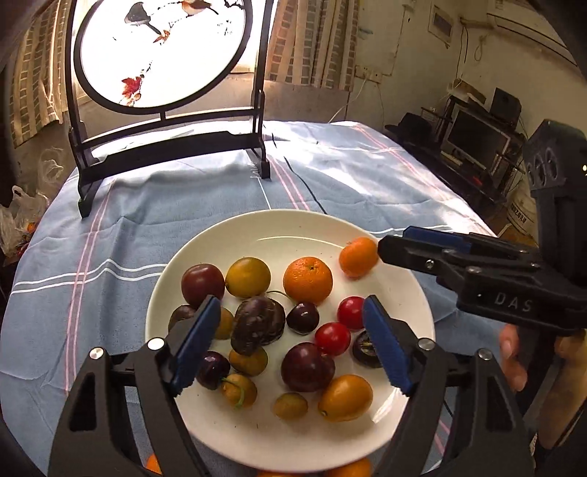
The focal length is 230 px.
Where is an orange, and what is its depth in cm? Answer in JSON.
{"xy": [358, 257], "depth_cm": 21.1}
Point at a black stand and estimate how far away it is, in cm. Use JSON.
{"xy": [166, 150], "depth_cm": 33.5}
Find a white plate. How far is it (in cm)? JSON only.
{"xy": [300, 228], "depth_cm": 26.1}
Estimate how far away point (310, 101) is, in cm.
101.4
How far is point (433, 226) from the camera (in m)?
0.345
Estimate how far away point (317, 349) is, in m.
0.148
